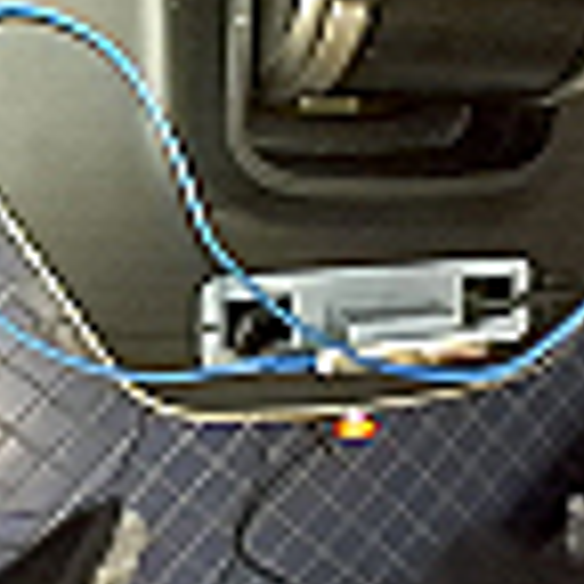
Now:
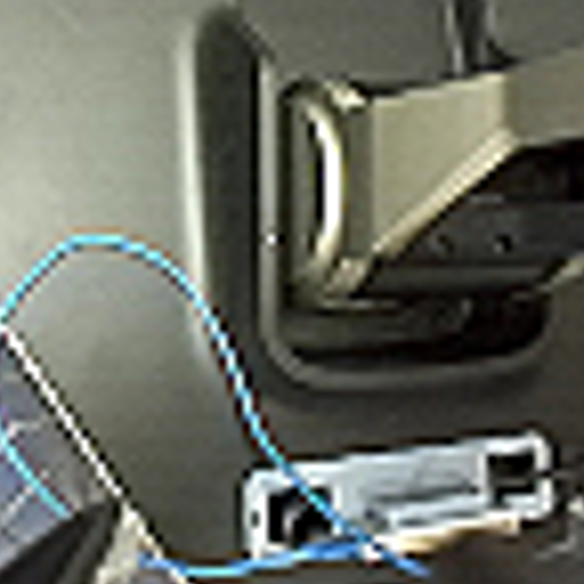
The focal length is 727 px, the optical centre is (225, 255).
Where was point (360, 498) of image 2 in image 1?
[325, 308]
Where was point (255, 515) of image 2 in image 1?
[209, 321]
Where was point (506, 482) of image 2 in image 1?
[481, 304]
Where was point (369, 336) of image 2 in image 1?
[348, 144]
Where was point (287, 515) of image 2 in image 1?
[245, 322]
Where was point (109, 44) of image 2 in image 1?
out of view
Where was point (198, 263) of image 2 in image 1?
[155, 44]
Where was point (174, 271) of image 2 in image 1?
[125, 51]
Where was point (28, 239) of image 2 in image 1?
out of view
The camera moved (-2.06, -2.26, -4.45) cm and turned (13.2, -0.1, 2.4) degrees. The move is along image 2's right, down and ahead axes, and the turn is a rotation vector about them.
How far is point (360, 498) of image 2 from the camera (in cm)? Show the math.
In image 1: (325, 308)
Lens distortion: small
Without the rotation = (325, 308) rotated by (-13.2, 0.1, -2.4) degrees = (337, 478)
Shift in x = 337 - 360 = -23 px
Pixels from centre = 337 - 225 = 112 px
Depth = (focal length * move right - pixels from centre * move ahead) / shift = (727 * (-2.06) - 112 * (-4.45)) / (-23) = (-1497.62 - (-498.4)) / (-23) = -999.22 / (-23) = 43.4 cm
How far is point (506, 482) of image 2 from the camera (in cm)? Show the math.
In image 1: (481, 304)
Lens distortion: small
Without the rotation = (481, 304) rotated by (-13.2, 0.1, -2.4) degrees = (499, 467)
Shift in y = 467 - 482 = -15 px
Pixels from centre = 467 - 255 = 212 px
Depth = (focal length * move down - pixels from centre * move ahead) / shift = (727 * (-2.26) - 212 * (-4.45)) / (-15) = (-1643.02 - (-943.4)) / (-15) = -699.62 / (-15) = 46.6 cm
